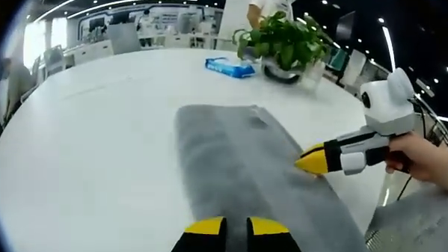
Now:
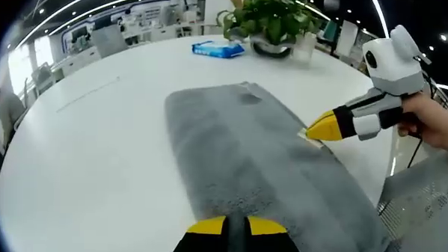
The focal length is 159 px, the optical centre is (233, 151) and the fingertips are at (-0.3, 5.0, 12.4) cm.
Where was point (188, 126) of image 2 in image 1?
[197, 142]
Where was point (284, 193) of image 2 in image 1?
[280, 213]
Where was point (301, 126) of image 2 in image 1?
[300, 155]
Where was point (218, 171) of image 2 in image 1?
[222, 188]
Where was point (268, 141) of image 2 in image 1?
[269, 166]
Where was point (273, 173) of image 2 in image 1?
[271, 194]
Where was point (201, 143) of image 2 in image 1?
[208, 159]
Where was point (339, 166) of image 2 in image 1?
[332, 194]
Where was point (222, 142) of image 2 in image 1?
[228, 161]
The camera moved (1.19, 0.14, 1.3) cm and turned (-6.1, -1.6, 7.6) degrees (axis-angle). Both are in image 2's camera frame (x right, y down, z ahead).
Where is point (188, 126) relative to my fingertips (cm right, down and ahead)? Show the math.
Same point in image 1: (197, 142)
Lens distortion: too large to triangulate
Depth ≈ 19.0 cm
Right of the camera ≈ -5.5 cm
Down from the camera ≈ -3.1 cm
Offset = (right, down, depth) - fingertips = (-5.5, -3.1, 19.0) - (-0.3, 5.0, 12.4) = (-5.2, -8.1, 6.6) cm
Would closing now pinch that exact spot? no
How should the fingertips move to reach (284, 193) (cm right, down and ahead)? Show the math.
Same point in image 1: (280, 213)
Lens distortion: small
Without the rotation = (280, 213) rotated by (6.1, 1.6, -7.6) degrees = (290, 188)
Disparity in x = 290 - 284 = 6 px, too small to triangulate
Depth ≈ 14.2 cm
Right of the camera ≈ 4.9 cm
Down from the camera ≈ 4.0 cm
Offset = (right, down, depth) - fingertips = (4.9, 4.0, 14.2) - (-0.3, 5.0, 12.4) = (5.2, -1.0, 1.8) cm
Would closing now pinch that exact spot? no
